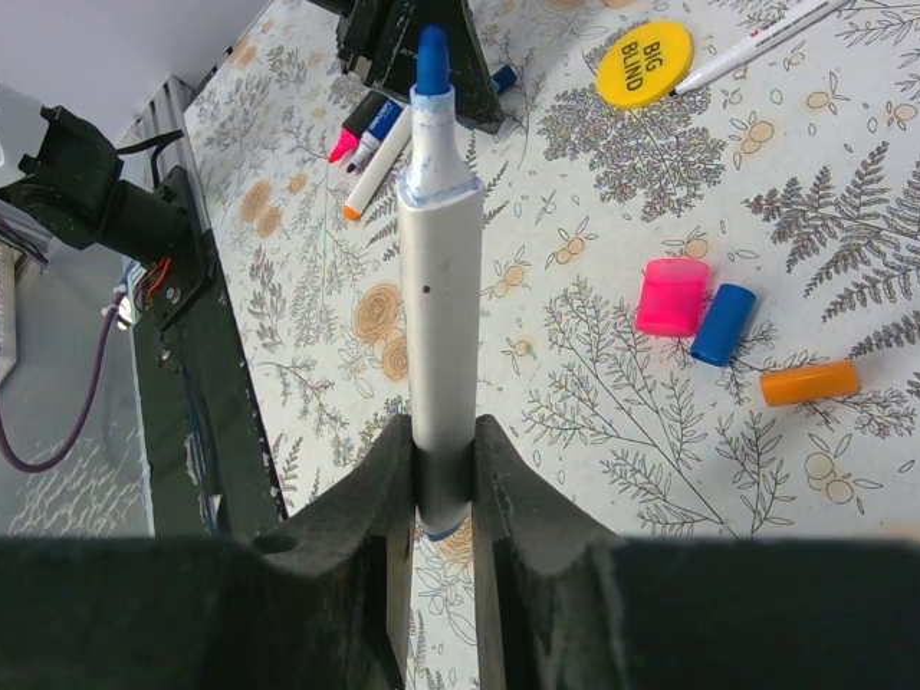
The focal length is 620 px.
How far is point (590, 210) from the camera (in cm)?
31.7
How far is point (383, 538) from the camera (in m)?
0.079
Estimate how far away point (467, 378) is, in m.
0.113
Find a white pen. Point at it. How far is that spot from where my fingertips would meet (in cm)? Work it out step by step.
Where the fingertips would meet: at (443, 428), depth ≈ 14.9 cm
White pen: at (437, 273), depth ≈ 9.7 cm
Ahead = object depth - fingertip depth = 9.7 - 14.9 = -5.2 cm
Right of the fingertips ≈ -0.1 cm
Down from the fingertips ≈ -3.1 cm
Distance = √(ahead² + right² + down²) = √((-5.2)² + (-0.1)² + (-3.1)²) = 6.1 cm
